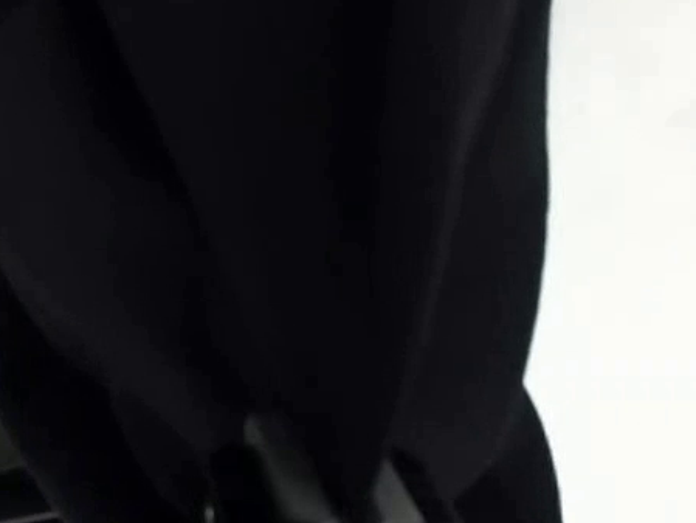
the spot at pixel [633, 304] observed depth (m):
0.714
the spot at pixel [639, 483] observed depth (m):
0.779
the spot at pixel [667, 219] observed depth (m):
0.690
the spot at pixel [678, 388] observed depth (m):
0.746
